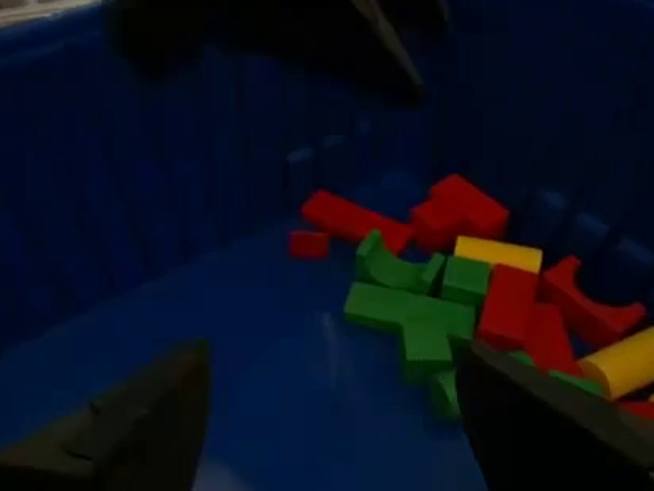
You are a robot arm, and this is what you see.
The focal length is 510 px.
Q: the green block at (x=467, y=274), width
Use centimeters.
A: 3 centimeters.
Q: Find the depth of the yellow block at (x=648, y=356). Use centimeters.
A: 31 centimeters.
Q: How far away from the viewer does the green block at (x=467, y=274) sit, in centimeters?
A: 37 centimeters.
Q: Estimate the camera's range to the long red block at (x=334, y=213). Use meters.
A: 0.43 meters.
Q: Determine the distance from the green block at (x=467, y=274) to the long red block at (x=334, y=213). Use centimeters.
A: 12 centimeters.
